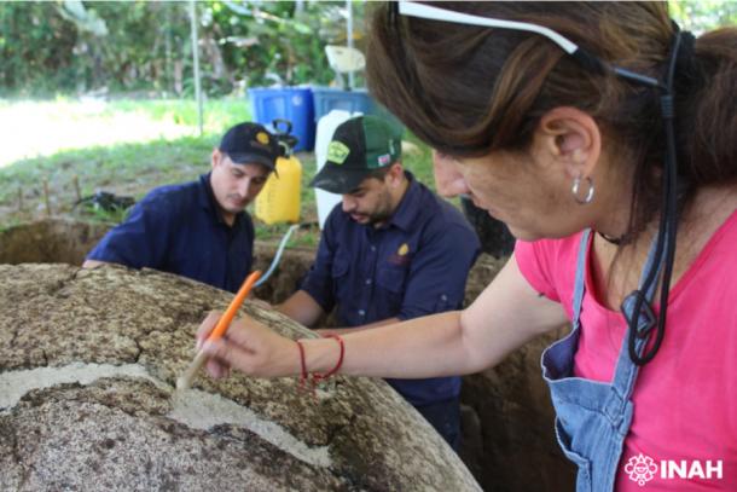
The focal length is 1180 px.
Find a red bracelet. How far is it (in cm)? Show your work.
Location: (302, 364)
Opposite edges: (297, 340), (303, 387)
Size in the image = √((303 − 297)² + (387 − 340)²) = 47 px
Physical size ≈ 7.0 cm
Depth = focal length × physical size / size in the image = 1180 × 7.0 / 47 = 175.7 cm
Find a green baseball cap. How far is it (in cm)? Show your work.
Location: (358, 154)
Opposite edges: (312, 186), (392, 126)
Size in the image = √((392 − 312)² + (186 − 126)²) = 100 px
Physical size ≈ 20.3 cm
Depth = focal length × physical size / size in the image = 1180 × 20.3 / 100 = 239.5 cm
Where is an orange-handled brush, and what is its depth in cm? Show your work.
Location: (219, 330)
Opposite edges: (179, 388), (257, 270)
Size in the image = √((257 − 179)² + (388 − 270)²) = 141 px
Physical size ≈ 19.7 cm
Depth = focal length × physical size / size in the image = 1180 × 19.7 / 141 = 164.9 cm
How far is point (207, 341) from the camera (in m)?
1.644
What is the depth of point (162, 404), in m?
1.723
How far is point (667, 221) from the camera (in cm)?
153.1
